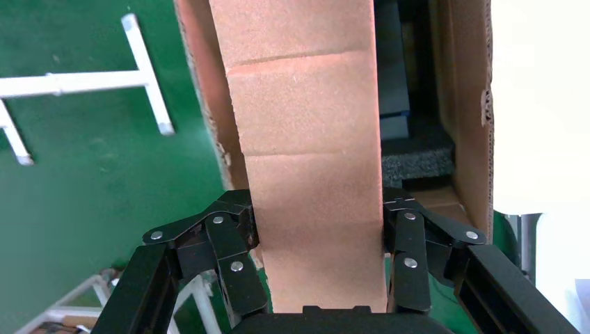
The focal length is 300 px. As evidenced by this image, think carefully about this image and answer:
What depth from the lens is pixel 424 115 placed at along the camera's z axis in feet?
1.719

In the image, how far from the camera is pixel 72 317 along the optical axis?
1413mm

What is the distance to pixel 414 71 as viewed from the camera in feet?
1.680

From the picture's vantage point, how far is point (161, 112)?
1.477 m

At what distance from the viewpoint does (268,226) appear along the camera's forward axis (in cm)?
13.8

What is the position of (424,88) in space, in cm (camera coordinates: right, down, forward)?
(22.0, -14.1, 51.5)

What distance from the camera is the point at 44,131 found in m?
1.759

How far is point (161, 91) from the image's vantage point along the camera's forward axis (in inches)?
56.76

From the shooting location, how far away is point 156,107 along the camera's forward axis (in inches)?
58.05

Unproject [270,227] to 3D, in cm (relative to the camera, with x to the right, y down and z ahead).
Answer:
(-1.1, 2.6, 13.8)

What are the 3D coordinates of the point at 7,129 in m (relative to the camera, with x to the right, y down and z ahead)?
(-1.734, -0.246, 1.806)

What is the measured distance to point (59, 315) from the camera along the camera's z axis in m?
1.458
